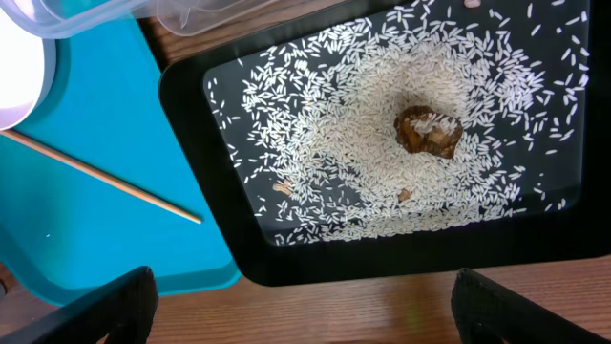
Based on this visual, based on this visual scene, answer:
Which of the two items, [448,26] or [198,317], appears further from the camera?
[198,317]

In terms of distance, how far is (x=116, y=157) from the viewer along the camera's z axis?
0.918 ft

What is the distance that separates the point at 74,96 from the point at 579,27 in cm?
36.5

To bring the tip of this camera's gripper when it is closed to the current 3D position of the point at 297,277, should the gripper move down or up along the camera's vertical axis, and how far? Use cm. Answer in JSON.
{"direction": "down", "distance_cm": 5.5}

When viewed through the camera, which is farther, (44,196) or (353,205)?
(44,196)

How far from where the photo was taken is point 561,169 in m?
0.213

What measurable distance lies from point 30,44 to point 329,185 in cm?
26.3

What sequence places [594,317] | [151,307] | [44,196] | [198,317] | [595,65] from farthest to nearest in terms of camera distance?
[198,317] → [44,196] → [594,317] → [595,65] → [151,307]

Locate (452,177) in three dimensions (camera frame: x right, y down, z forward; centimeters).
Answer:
(11.1, 0.5, 22.9)

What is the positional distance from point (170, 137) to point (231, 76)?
0.079m

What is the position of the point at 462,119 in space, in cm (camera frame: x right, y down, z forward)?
(10.9, -3.5, 21.0)

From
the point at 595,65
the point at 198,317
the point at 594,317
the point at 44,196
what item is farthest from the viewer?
the point at 198,317

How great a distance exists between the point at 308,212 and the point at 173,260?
163 millimetres

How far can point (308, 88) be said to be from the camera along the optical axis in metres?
0.220

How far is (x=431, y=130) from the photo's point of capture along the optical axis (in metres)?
0.199

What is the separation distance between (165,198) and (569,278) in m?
0.353

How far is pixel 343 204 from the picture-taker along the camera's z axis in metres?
0.256

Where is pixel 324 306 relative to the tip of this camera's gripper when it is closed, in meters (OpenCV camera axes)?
(0.022, 0.103, 0.220)

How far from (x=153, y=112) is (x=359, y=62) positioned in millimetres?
170

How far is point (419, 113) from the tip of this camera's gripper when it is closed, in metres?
0.147

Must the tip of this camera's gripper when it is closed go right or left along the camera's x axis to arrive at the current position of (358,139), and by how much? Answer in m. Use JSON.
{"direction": "right", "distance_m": 0.041}

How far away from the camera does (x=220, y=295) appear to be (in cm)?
33.8

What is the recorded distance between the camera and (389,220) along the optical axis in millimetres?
255

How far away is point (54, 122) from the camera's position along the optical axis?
27.7cm

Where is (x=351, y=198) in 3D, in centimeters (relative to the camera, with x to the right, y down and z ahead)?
(4.0, 2.2, 25.2)

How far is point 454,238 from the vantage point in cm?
24.4

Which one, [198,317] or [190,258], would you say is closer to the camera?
[190,258]
